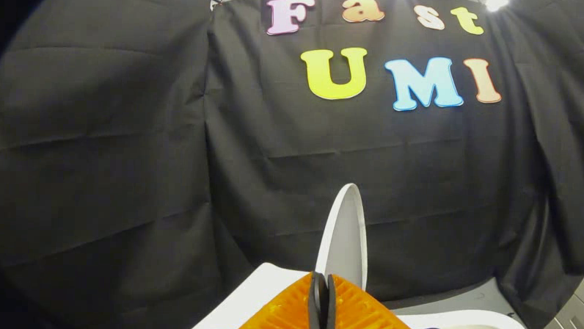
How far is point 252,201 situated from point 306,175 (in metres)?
0.268

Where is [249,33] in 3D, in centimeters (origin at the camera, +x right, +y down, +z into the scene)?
(-25.4, -80.0, 110.2)

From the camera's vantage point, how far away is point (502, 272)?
0.786 m

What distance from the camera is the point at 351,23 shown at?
108.0 cm

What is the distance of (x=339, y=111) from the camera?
3.411 feet

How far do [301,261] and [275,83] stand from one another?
940 millimetres

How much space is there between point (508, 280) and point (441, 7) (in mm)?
1909

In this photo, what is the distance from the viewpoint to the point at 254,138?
1.046 m

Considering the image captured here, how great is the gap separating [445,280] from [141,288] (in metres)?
1.322

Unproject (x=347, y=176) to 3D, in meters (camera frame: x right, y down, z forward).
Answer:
(0.236, 0.059, 1.008)

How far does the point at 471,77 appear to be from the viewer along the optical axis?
3.052ft

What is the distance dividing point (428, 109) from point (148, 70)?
1.247 m

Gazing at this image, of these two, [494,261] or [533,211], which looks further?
[494,261]

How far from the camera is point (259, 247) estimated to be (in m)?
1.016

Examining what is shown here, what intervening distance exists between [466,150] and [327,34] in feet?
3.198

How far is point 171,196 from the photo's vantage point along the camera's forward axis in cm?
82.9

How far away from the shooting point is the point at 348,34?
1.075 meters

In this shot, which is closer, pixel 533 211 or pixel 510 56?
pixel 533 211

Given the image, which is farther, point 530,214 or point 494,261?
point 494,261

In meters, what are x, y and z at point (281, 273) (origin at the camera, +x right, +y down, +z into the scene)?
(-0.030, 0.262, 0.462)

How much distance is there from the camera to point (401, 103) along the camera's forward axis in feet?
3.288
